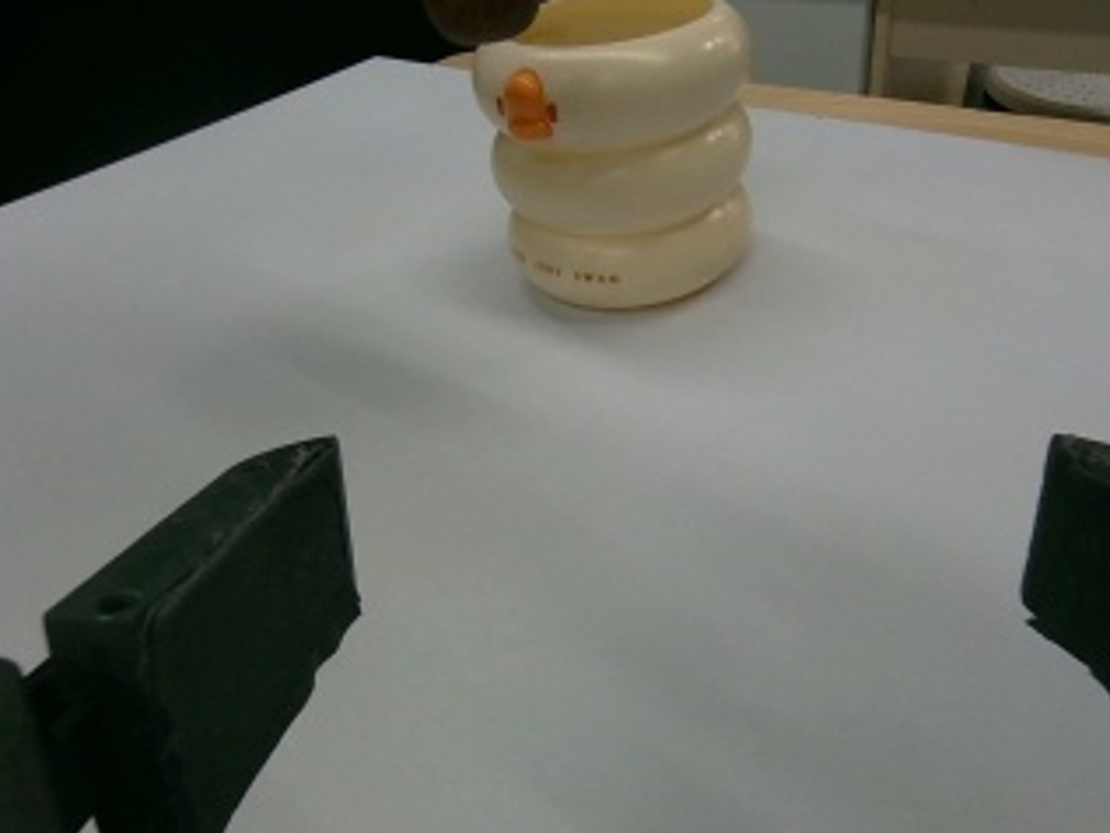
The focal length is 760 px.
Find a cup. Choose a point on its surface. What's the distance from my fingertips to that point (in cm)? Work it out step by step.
Where the fingertips would meet: pixel (682, 463), depth ≈ 11.2 cm
Cup: pixel (604, 96), depth ≈ 24.5 cm
Ahead = object depth - fingertip depth = 24.5 - 11.2 = 13.3 cm
Right of the fingertips ≈ -1.5 cm
Down from the fingertips ≈ -11.1 cm
Straight-line distance = sqrt(ahead^2 + right^2 + down^2) = sqrt(13.3^2 + (-1.5)^2 + (-11.1)^2) = 17.4 cm
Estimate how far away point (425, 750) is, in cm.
17.6
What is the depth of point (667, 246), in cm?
28.8
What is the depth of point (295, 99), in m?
0.580
